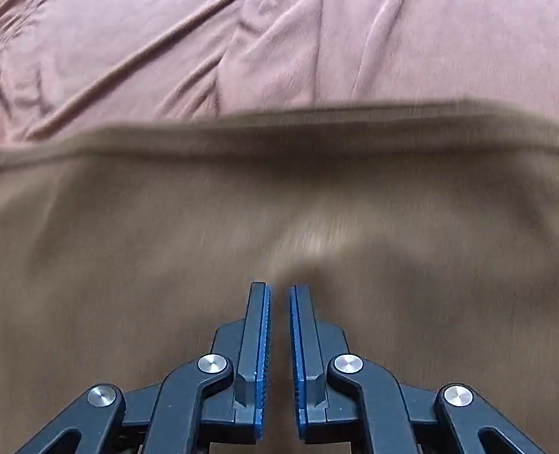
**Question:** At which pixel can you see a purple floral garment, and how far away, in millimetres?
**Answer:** no purple floral garment visible

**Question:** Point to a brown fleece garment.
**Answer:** (400,219)

